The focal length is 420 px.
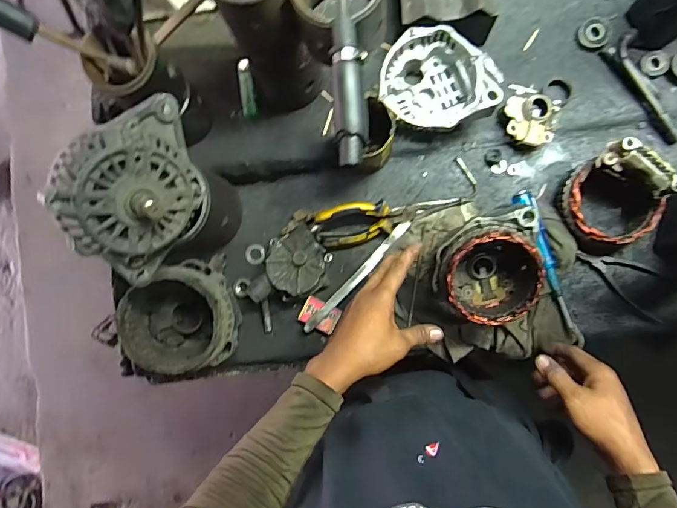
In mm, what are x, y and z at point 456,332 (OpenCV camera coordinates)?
(163, 109, 564)

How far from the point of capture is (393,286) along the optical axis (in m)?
0.464

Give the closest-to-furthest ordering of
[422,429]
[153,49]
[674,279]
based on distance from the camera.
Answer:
1. [422,429]
2. [153,49]
3. [674,279]

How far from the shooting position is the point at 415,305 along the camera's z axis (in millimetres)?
589

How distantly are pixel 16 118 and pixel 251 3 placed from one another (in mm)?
1776

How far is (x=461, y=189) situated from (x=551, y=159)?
0.135 meters

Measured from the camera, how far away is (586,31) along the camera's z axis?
58.1 centimetres

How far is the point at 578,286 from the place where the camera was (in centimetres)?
57.1

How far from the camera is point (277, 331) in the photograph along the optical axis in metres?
0.617

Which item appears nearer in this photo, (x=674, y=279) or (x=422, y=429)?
(x=422, y=429)

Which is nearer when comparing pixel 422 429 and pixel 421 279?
pixel 422 429

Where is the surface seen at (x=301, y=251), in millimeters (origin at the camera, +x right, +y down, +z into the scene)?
(-48, -2, 561)

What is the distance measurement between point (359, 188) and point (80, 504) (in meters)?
1.643

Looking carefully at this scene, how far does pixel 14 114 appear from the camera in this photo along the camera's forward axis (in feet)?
5.646

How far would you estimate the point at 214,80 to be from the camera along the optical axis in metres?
0.637

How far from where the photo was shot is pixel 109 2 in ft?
1.208

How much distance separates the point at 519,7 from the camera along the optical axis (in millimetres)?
601

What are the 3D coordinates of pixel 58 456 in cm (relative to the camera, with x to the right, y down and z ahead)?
(-104.2, 75.9, 157.9)

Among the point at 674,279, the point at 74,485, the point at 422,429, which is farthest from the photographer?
the point at 74,485

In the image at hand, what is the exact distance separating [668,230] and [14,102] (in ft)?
6.940

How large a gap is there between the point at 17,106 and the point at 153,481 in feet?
4.952

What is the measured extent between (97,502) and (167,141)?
1.607m

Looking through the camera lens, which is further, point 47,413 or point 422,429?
point 47,413
